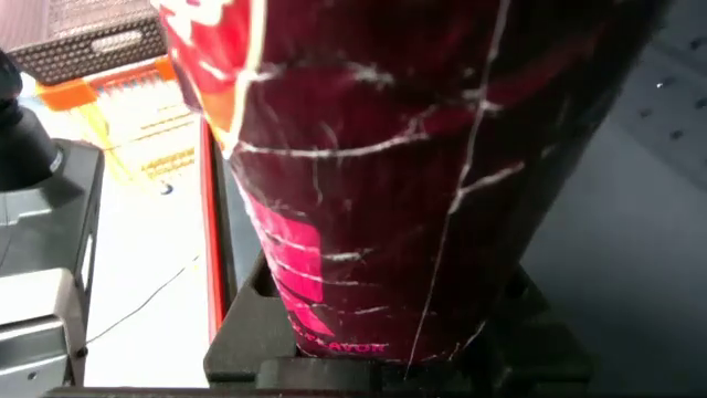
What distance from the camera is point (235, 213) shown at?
0.787 feet

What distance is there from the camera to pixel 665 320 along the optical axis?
19.4 cm

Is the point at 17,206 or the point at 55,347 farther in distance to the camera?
the point at 17,206

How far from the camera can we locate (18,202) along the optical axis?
400mm

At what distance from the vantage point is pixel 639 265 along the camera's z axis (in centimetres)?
21.4

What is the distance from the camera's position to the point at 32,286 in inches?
13.25

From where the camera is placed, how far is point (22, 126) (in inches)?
15.25

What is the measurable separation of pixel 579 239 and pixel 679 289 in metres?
0.06

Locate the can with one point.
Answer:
(420, 166)

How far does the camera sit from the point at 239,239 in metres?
0.23

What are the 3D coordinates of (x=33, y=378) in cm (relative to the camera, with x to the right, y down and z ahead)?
(-25.1, 14.3, 28.5)

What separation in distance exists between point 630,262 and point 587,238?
0.03 meters

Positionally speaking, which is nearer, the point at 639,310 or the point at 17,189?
the point at 639,310

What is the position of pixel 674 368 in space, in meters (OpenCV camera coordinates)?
(0.161, 0.085, 0.178)

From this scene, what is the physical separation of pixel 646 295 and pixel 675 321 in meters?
0.02

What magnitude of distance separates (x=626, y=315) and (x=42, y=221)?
54.0 cm

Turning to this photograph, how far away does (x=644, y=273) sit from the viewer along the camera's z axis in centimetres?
21.1

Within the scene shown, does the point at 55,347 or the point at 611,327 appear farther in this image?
the point at 55,347
